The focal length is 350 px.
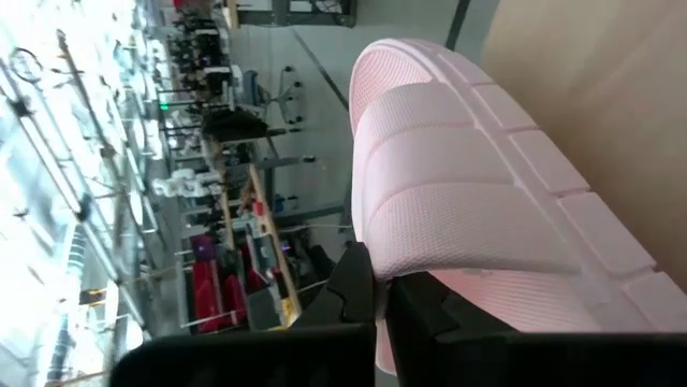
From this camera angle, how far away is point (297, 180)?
4.407 meters

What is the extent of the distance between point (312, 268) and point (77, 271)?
3359 mm

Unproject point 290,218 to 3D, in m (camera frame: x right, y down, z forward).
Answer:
(-0.447, 0.175, 2.782)

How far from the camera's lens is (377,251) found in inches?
3.65

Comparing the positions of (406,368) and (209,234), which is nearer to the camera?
(406,368)

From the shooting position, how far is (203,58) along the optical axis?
17.027ft

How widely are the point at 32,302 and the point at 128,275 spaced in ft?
3.523

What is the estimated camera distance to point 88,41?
14.188 feet

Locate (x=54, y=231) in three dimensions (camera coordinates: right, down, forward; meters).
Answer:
(-3.594, 0.428, 4.225)

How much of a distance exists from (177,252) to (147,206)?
0.753 metres

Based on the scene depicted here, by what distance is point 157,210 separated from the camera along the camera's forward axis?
15.844 ft

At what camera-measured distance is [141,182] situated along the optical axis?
474.3 cm

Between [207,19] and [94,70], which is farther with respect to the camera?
[207,19]

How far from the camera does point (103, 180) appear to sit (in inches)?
176.49

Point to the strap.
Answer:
(451, 230)

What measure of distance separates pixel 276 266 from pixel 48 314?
10.556 ft

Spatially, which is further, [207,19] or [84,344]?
[207,19]

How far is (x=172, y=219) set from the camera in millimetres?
4902
